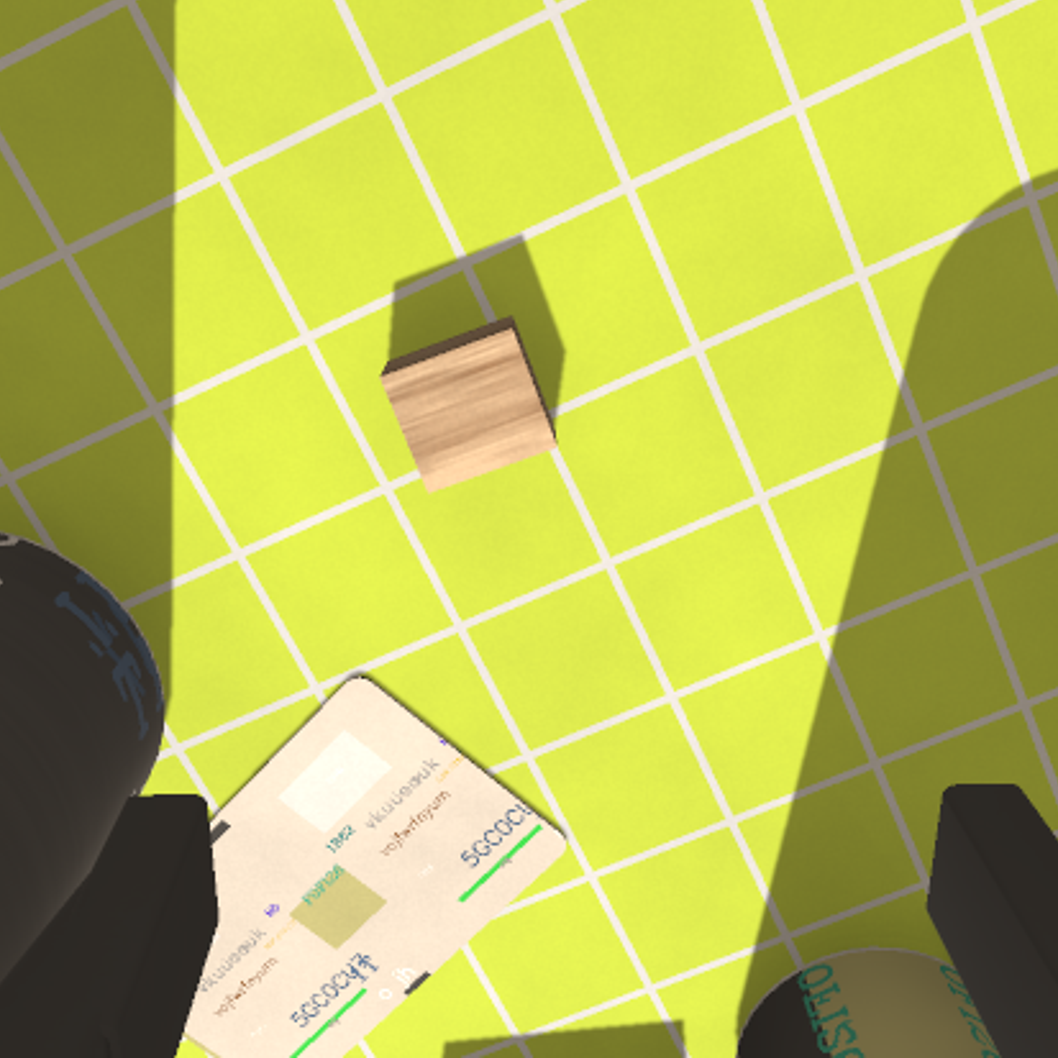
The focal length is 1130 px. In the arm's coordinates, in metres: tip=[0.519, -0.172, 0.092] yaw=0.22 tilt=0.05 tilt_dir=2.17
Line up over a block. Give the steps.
Block: pixel (470, 406)
Where the gripper would land: (550, 533)
Error right in the image ≈ -0.014 m
Error up in the image ≈ 0.026 m
Image right, in the arm's axes = (cos(yaw), sin(yaw)) = (cos(0.22), sin(0.22)) = (0.976, 0.218)
Image up, in the arm's axes = (-sin(yaw), cos(yaw)) = (-0.218, 0.976)
Move = error right × image right + error up × image up = -0.014 × (0.976, 0.218) + 0.026 × (-0.218, 0.976) = (-0.019, 0.022) m
Target = tip + move = (0.519, -0.172) + (-0.019, 0.022) = (0.500, -0.150) m
Distance to move = √((-0.019)² + 0.022²) = 0.029 m
Lined up before moving (within 0.02 m)? 0.029 ≥ 0.02, so no
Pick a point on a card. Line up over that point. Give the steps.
Card: pixel (354, 877)
Where the gripper would land: (550, 533)
Error right in the image ≈ -0.038 m
Error up in the image ≈ -0.070 m
Image right, in the arm's axes = (cos(yaw), sin(yaw)) = (cos(0.22), sin(0.22)) = (0.976, 0.218)
Image up, in the arm's axes = (-sin(yaw), cos(yaw)) = (-0.218, 0.976)
Move = error right × image right + error up × image up = -0.038 × (0.976, 0.218) + (-0.070) × (-0.218, 0.976) = (-0.022, -0.077) m
Target = tip + move = (0.519, -0.172) + (-0.022, -0.077) = (0.497, -0.249) m
Distance to move = √((-0.022)² + (-0.077)²) = 0.080 m
Lined up before moving (within 0.02 m)? 0.080 ≥ 0.02, so no
